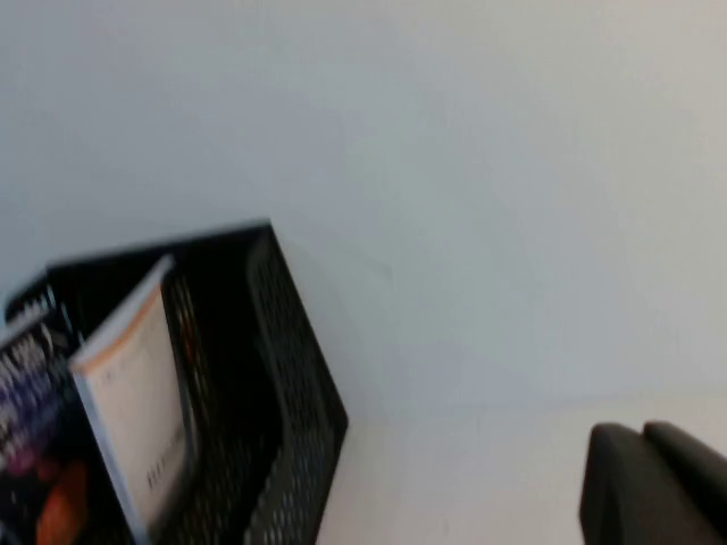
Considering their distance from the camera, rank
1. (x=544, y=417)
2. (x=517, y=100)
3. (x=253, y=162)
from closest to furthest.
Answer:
(x=517, y=100) < (x=253, y=162) < (x=544, y=417)

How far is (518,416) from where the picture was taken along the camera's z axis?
69.5cm

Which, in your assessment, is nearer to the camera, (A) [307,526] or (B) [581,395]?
(A) [307,526]

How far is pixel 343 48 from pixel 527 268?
24.9 centimetres

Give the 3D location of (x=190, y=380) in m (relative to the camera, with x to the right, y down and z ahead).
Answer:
(-0.156, 0.086, 0.631)

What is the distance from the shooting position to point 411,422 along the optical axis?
73.0 centimetres

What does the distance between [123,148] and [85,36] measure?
0.312 feet

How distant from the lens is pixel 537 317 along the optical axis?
64.7cm

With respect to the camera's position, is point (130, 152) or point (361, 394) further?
point (361, 394)

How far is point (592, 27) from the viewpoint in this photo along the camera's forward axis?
0.51m

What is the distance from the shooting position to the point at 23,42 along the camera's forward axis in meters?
0.58

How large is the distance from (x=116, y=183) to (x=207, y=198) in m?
0.09

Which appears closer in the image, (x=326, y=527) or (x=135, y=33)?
(x=135, y=33)

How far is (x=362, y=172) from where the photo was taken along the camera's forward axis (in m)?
0.59

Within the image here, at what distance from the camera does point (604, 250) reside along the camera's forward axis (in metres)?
0.60

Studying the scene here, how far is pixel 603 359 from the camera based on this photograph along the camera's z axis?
2.171ft

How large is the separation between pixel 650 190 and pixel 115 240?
1.598 ft

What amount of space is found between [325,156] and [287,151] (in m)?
0.03

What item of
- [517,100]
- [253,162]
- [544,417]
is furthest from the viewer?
[544,417]

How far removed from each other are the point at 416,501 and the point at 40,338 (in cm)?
38.2

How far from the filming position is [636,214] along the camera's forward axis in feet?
1.89

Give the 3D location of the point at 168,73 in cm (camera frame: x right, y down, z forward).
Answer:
(-15.9, -17.8, 57.5)

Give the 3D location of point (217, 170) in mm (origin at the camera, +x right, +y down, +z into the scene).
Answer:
(-128, -104, 614)
